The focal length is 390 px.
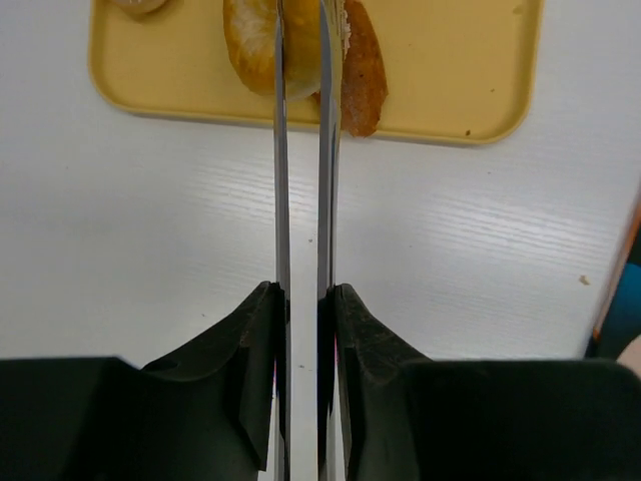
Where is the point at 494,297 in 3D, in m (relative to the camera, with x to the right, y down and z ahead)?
(0.122, 0.036, 0.280)

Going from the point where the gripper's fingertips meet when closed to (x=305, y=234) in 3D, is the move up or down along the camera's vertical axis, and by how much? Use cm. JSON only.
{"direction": "up", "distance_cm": 2.4}

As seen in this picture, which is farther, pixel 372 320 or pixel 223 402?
pixel 372 320

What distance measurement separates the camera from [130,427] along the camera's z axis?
0.140ft

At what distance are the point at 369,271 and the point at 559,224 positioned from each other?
0.453 feet

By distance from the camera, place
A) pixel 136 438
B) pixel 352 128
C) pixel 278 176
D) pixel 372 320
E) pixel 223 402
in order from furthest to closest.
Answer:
pixel 278 176, pixel 352 128, pixel 372 320, pixel 223 402, pixel 136 438

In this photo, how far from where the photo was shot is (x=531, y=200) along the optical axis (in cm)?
27.5

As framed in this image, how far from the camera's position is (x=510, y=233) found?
277mm

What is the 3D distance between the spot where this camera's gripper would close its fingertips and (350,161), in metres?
0.153

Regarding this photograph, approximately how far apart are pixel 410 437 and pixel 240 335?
6.1cm

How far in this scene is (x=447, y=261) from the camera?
0.280 m

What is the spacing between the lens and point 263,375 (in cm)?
10.6

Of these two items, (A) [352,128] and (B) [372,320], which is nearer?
(B) [372,320]

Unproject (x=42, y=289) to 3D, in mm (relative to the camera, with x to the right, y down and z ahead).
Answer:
(-215, 33, 297)

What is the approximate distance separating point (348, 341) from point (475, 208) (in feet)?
0.721

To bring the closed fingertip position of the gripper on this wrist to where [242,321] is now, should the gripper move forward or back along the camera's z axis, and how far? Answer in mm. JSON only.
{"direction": "back", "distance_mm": 48}

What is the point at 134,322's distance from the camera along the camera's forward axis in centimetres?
29.5

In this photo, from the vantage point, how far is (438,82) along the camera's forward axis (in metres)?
0.272

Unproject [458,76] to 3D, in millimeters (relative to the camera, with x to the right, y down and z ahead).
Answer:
(94, -118, 271)

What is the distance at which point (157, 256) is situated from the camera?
0.291 m

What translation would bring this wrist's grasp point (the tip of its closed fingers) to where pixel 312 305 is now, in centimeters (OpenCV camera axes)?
(-0.2, 2.7, 13.7)

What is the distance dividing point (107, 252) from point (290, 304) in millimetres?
144

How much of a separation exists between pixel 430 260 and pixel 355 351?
8.37 inches

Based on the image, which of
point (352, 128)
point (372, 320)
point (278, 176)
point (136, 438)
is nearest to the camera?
point (136, 438)

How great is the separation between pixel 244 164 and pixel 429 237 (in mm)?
143

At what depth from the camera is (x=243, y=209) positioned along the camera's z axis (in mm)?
286
